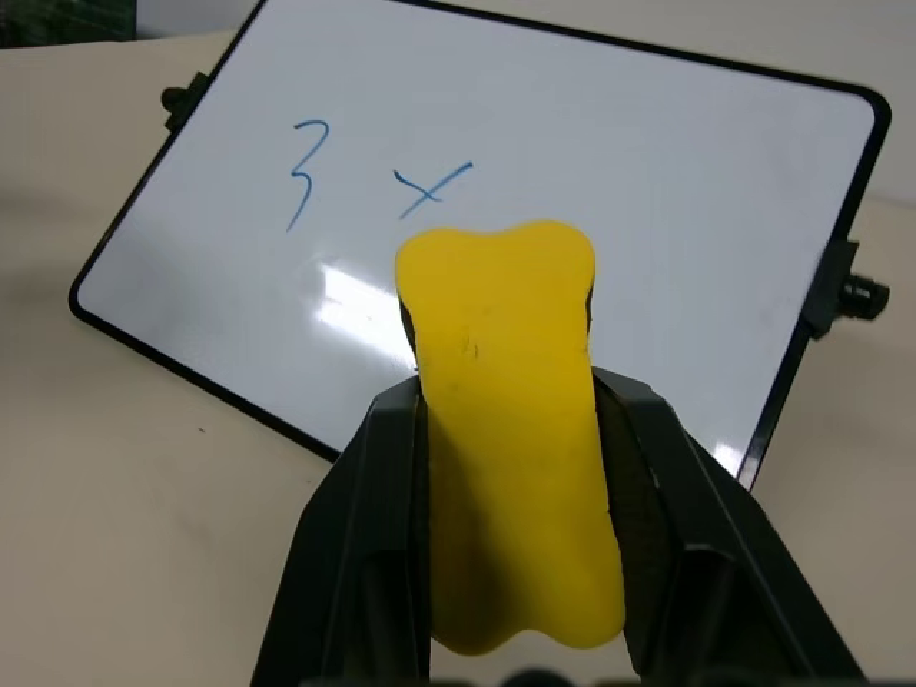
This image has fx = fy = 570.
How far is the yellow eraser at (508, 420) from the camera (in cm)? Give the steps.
Actual size ≈ 6.2 cm
Endpoints: (492, 234), (527, 629)
Size in pixels = sqrt((527 - 492)^2 + (629 - 234)^2) = 397 px
Depth = focal length * actual size / size in pixels = 570 * 6.2 / 397 = 8.9 cm
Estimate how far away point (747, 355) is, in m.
0.189
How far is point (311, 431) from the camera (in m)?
0.211
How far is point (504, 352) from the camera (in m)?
0.089
